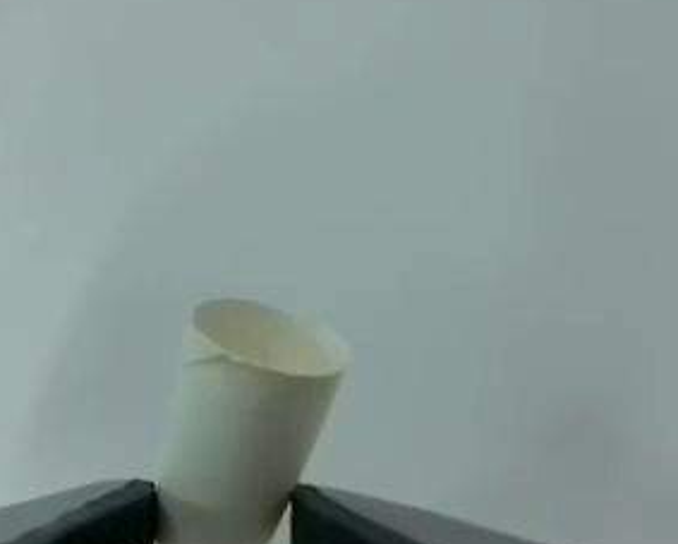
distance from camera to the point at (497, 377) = 10 inches
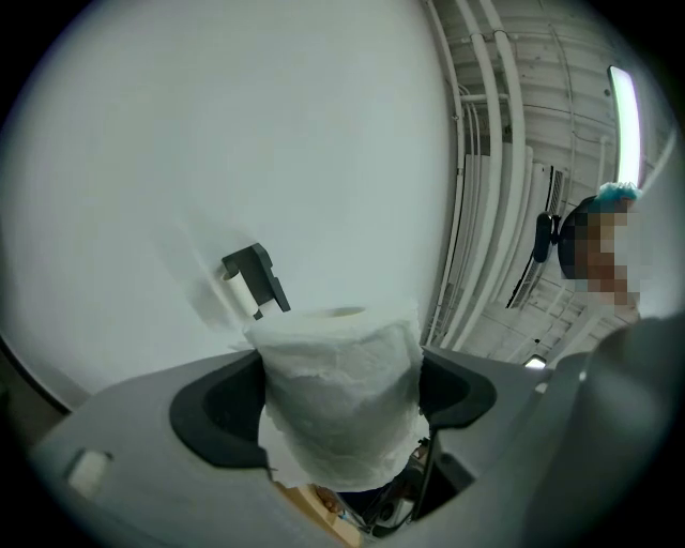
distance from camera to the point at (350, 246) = 25 inches
